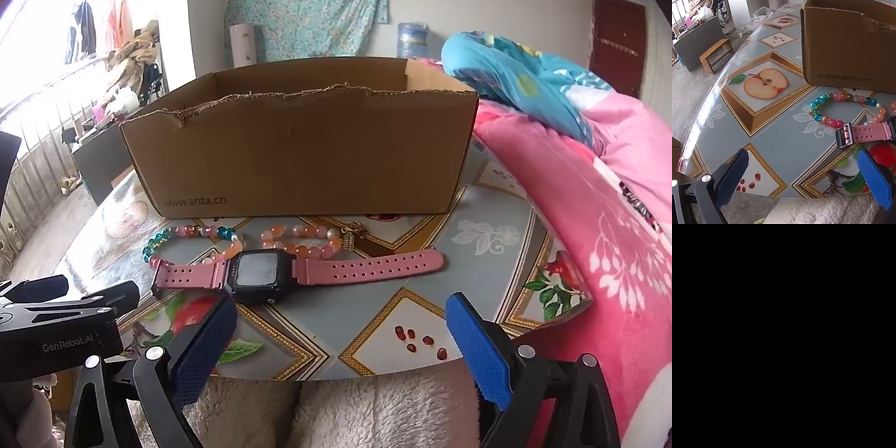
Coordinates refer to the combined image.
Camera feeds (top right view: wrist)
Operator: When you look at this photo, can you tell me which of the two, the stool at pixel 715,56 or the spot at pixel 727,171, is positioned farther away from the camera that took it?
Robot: stool at pixel 715,56
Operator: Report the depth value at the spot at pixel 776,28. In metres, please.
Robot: 0.326
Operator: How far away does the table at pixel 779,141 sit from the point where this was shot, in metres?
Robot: 0.153
